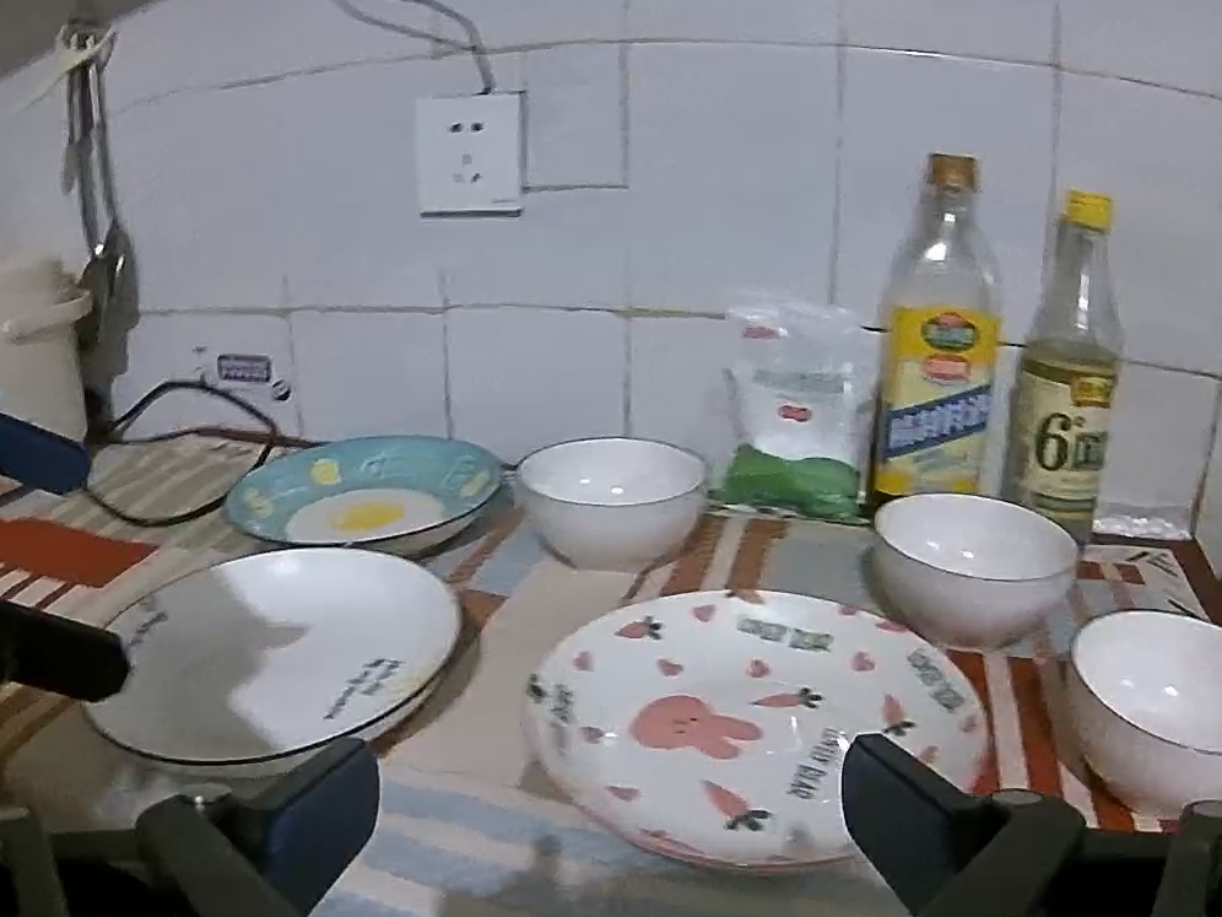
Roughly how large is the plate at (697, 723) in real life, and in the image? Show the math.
Physical size ≈ 19.6 cm
Opposite edges: (526, 730), (987, 730)
Apparent size = 987 - 526 = 461 px
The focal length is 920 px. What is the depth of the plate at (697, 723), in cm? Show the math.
Distance from the camera = focal length · physical size / apparent size = 920 · 19.6 / 461 = 39.1 cm
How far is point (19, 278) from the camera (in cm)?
65.2
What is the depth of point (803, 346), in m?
0.623
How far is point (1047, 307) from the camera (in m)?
0.544
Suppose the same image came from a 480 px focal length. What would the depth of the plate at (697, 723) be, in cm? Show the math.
Distance from the camera = focal length · physical size / apparent size = 480 · 19.6 / 461 = 20.4 cm
